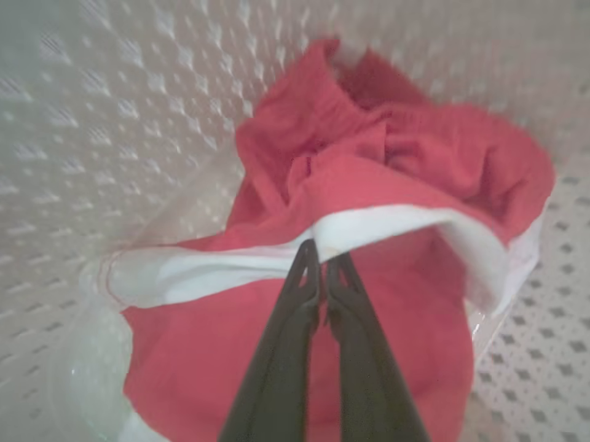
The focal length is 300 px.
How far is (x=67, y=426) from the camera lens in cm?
15.2

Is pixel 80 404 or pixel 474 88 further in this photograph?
pixel 80 404

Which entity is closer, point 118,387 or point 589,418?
point 589,418

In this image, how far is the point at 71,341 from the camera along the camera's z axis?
0.147 meters

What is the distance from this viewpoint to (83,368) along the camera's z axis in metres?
0.156

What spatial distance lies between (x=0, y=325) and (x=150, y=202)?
0.067 m

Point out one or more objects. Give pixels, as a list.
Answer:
- crumpled red clothing [383, 178]

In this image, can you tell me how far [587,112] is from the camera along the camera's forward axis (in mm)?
83

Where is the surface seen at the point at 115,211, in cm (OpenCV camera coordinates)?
(-7.4, -0.4, 13.3)

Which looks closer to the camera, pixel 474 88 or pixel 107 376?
pixel 474 88

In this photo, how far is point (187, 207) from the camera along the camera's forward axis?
162 mm

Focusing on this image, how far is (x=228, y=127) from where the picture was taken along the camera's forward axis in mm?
149

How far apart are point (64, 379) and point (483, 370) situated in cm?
20.9

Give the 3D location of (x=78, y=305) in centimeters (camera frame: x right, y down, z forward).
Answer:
(-9.7, 3.8, 14.5)

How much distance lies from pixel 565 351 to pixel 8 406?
0.792 feet

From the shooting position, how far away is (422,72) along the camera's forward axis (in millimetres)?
122

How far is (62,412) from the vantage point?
0.493ft
